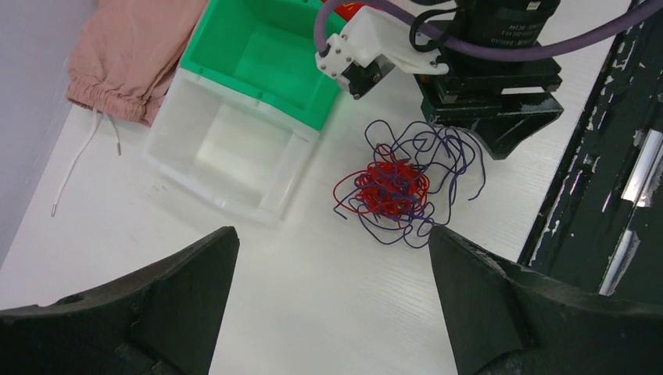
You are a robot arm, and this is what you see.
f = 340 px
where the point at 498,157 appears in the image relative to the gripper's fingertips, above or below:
above
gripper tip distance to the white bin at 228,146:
34.6 centimeters
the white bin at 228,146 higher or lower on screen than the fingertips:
higher
